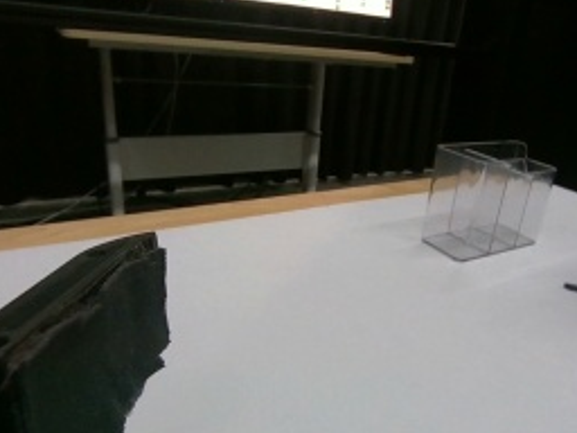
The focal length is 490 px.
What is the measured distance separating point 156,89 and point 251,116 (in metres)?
0.406

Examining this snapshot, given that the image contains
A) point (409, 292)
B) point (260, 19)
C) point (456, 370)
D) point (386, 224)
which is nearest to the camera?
point (456, 370)

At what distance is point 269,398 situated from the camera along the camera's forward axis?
0.919 ft

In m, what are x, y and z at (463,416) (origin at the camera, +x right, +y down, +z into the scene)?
(0.101, 0.116, 0.268)

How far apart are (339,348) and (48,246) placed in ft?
0.889

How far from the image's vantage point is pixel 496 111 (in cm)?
154.9

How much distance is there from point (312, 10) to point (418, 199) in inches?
57.01

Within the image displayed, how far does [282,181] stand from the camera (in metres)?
2.540

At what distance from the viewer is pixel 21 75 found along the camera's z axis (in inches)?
77.45

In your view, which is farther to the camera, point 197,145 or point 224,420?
point 197,145

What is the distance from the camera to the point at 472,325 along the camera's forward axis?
14.02 inches

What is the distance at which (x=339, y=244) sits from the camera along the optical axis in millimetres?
480

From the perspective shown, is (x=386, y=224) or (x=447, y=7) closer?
(x=386, y=224)

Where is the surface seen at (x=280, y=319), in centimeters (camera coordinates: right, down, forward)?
(-0.5, 7.4, 35.6)

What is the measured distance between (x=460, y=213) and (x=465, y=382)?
19.8 cm

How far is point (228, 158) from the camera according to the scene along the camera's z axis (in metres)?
1.951

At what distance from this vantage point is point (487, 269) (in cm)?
44.8

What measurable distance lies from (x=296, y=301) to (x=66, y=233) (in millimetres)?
269

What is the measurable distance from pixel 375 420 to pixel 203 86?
194.8cm

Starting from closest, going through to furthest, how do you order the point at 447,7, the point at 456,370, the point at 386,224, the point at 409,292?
the point at 456,370 < the point at 409,292 < the point at 386,224 < the point at 447,7

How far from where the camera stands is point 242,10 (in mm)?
1771

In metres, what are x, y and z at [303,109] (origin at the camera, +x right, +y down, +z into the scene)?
(0.076, -0.496, 2.313)

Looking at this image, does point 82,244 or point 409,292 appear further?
point 82,244
